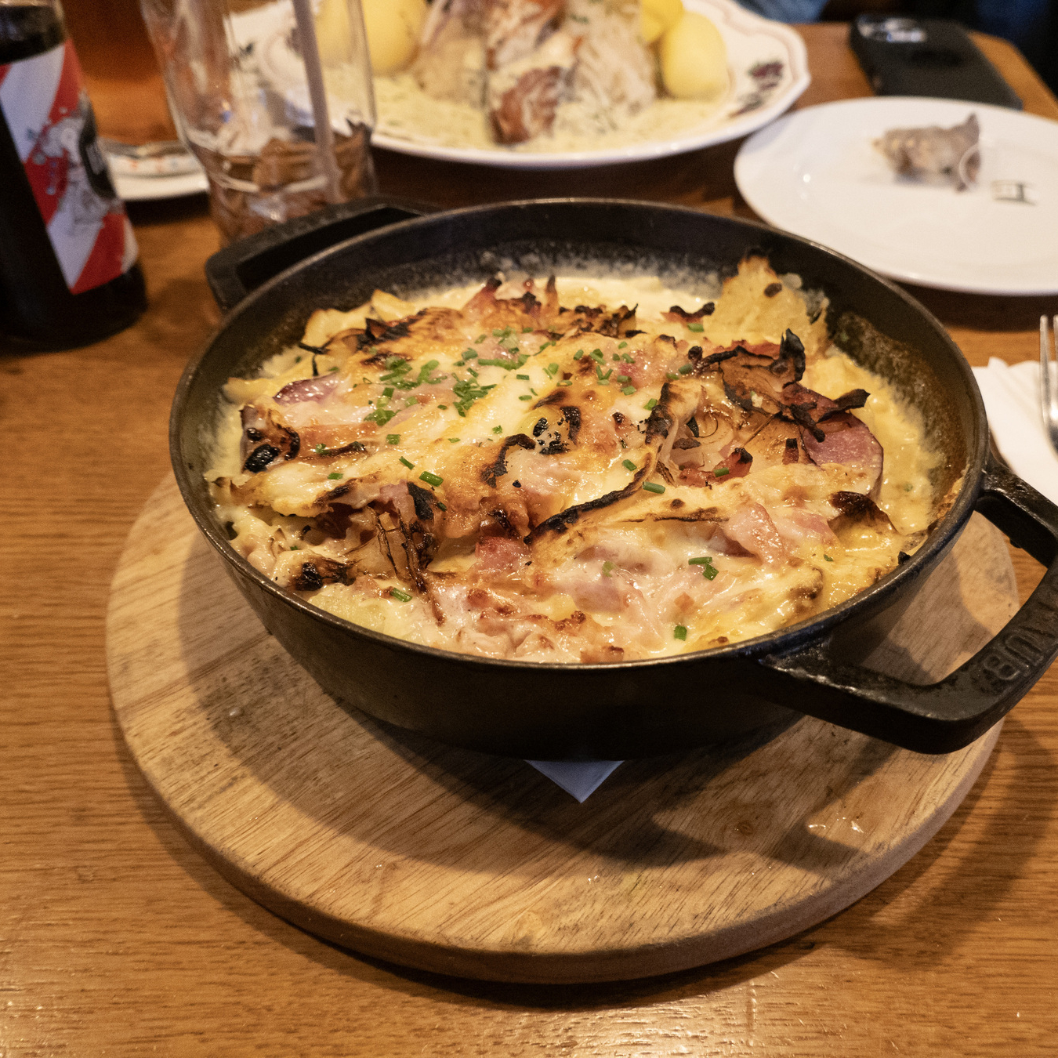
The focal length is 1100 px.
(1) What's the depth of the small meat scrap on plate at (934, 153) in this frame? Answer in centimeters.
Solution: 49.2 cm
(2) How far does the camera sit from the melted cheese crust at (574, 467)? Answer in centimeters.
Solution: 28.2 cm
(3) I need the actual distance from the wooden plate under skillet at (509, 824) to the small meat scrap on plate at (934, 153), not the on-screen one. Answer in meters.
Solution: 0.373 m
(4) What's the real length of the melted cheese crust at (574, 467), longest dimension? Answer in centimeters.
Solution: 18.4 cm
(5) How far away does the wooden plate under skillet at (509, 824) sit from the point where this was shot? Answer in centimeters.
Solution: 25.5 cm
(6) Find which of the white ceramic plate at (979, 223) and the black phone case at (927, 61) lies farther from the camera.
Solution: the black phone case
